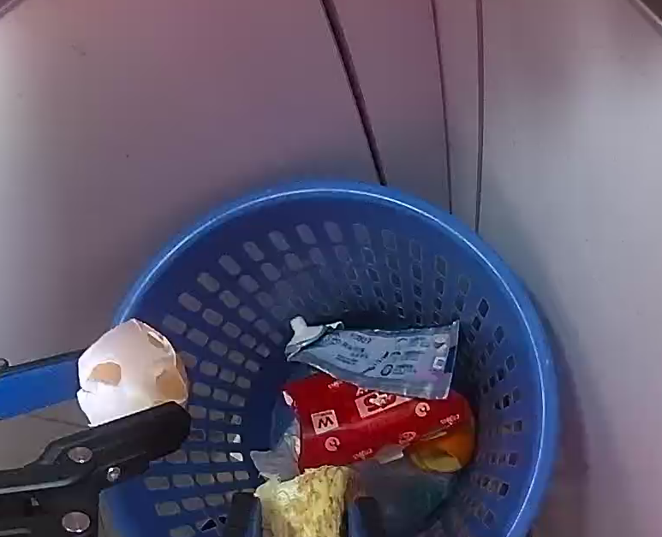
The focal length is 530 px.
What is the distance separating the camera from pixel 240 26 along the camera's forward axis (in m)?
0.200

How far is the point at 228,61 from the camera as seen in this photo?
210mm

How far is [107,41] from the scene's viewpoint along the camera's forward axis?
184 millimetres

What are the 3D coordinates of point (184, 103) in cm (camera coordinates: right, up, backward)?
(-6.1, 7.4, -21.7)

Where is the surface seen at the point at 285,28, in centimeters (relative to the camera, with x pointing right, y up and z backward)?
(-1.7, 10.2, -20.7)

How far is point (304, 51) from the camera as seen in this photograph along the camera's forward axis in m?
0.219

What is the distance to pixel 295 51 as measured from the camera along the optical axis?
8.55 inches

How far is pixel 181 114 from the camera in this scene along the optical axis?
220 millimetres

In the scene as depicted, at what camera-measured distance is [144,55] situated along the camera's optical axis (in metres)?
0.194

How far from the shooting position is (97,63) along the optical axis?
189mm

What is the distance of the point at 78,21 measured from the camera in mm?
172

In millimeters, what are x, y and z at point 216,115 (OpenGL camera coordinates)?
(-50, 70, -228)
